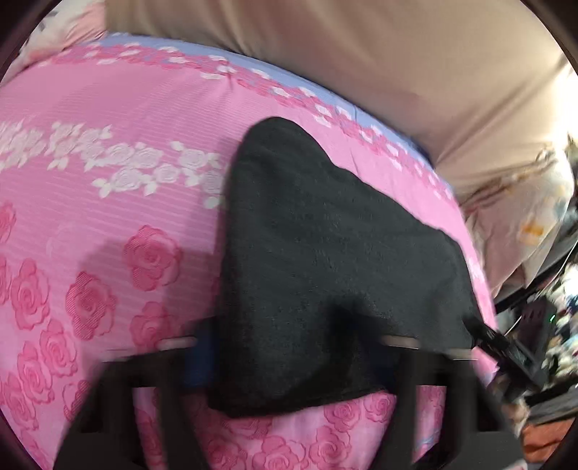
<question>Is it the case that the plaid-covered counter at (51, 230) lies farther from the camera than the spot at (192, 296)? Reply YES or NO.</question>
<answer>plaid-covered counter not visible</answer>
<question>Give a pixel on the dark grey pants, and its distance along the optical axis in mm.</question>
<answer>(318, 260), 153 millimeters</answer>
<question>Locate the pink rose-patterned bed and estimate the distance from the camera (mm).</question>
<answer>(108, 203), 111 millimeters</answer>
